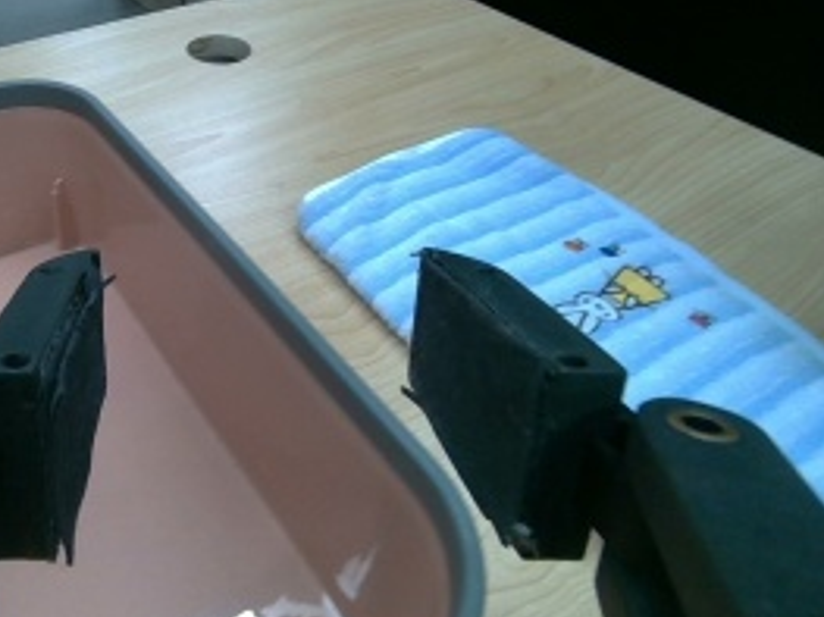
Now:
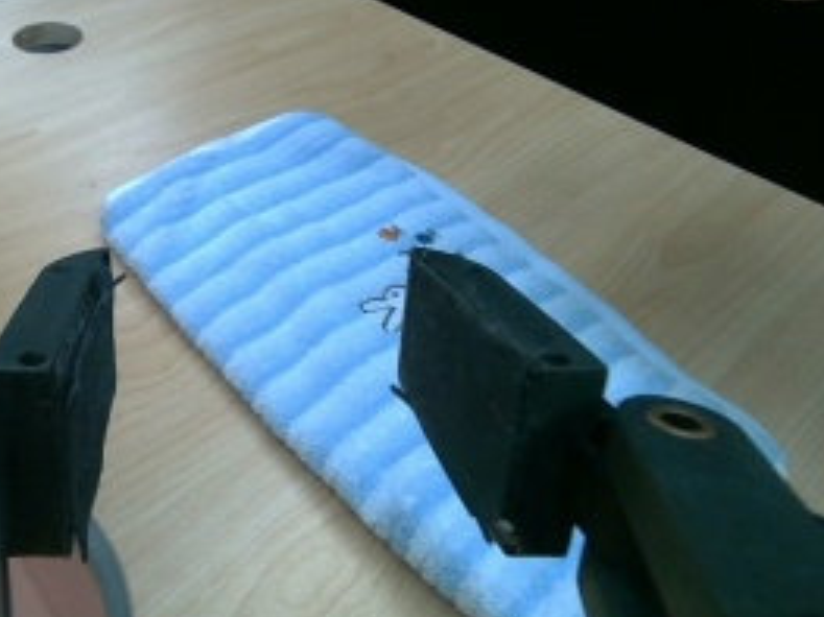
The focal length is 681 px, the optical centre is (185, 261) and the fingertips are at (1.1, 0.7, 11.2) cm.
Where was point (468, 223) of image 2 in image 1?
[650, 241]
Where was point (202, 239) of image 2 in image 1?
[395, 239]
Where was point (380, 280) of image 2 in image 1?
[569, 286]
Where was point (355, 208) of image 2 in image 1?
[538, 220]
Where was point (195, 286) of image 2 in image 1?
[394, 281]
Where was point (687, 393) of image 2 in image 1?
out of view
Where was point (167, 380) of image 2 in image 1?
[373, 362]
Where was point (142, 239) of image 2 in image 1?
[342, 236]
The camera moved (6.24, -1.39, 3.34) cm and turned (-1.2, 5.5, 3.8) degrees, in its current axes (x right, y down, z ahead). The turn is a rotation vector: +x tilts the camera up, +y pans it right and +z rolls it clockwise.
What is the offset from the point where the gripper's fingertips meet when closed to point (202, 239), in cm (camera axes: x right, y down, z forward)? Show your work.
In image 1: (395, 239)
Lens distortion: small
Corrected for the turn = (395, 239) rotated by (1.2, -5.5, -3.8) degrees = (323, 214)
Shift in x = 323 - 202 = 121 px
Pixels from centre = 323 - 185 = 138 px
Depth = (focal length * move right - pixels from centre * move ahead) / shift = (681 * 6.24 - 138 * 3.34) / 121 = (4249.44 - 460.92) / 121 = 3788.52 / 121 = 31.3 cm
Right of the camera = (x - centre x) * depth / focal length = (202 - 185) * 31.3 / 681 = 0.8 cm
Down from the camera = (y - centre y) * depth / focal length = (239 - 261) * 31.3 / 681 = -1.0 cm
From the fingertips = (right, down, depth) - fingertips = (0.8, -1.0, 31.3) - (1.1, 0.7, 11.2) = (-0.3, -1.7, 20.1) cm
Between the fingers? no
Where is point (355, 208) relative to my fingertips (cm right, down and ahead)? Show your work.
In image 1: (538, 220)
Lens distortion: small
Corrected for the turn = (538, 220) rotated by (1.2, -5.5, -3.8) degrees = (456, 187)
Shift in x = 456 - 355 = 101 px
Pixels from centre = 456 - 185 = 271 px
Depth = (focal length * move right - pixels from centre * move ahead) / shift = (681 * 6.24 - 271 * 3.34) / 101 = (4249.44 - 905.14) / 101 = 3344.3 / 101 = 33.1 cm
Right of the camera = (x - centre x) * depth / focal length = (355 - 185) * 33.1 / 681 = 8.3 cm
Down from the camera = (y - centre y) * depth / focal length = (208 - 261) * 33.1 / 681 = -2.6 cm
From the fingertips = (right, down, depth) - fingertips = (8.3, -2.6, 33.1) - (1.1, 0.7, 11.2) = (7.2, -3.3, 21.9) cm
Between the fingers? no
